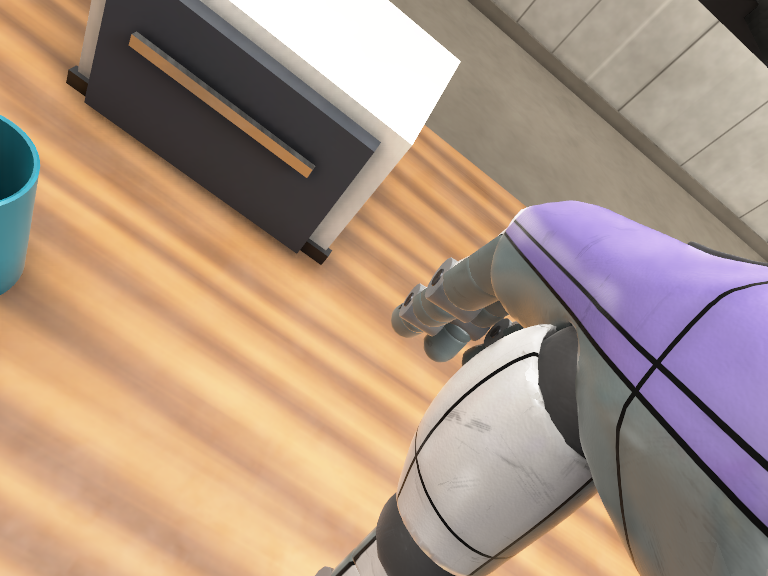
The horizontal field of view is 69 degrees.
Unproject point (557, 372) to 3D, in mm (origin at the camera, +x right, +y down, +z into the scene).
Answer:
(27, 13, 86)

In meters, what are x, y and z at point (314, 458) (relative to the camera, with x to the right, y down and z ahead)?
(-0.053, 0.130, 0.426)

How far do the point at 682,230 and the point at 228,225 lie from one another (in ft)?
11.897

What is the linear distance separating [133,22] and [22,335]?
9.34 inches

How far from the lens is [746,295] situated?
0.215ft

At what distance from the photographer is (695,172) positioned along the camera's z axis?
386.2cm

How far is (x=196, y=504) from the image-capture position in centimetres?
36.5

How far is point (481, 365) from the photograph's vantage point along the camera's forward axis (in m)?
0.095

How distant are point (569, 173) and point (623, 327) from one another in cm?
317.9

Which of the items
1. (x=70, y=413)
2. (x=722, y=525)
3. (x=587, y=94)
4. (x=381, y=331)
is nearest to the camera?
(x=722, y=525)

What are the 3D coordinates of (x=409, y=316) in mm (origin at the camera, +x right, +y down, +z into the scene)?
(9, 10, 200)

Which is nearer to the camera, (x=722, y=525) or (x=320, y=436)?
(x=722, y=525)

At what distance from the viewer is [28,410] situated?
1.120ft

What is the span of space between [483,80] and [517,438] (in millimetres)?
3238

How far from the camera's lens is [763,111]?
349.2 cm

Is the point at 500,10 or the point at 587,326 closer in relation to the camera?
the point at 587,326

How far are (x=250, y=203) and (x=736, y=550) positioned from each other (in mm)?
476

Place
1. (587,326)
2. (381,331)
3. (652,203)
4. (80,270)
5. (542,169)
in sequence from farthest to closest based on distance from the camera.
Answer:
(652,203), (542,169), (381,331), (80,270), (587,326)

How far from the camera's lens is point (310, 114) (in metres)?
0.417

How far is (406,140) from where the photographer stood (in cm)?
42.5

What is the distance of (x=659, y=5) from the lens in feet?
10.823

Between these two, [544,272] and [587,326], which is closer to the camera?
[587,326]

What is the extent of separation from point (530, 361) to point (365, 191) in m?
0.392
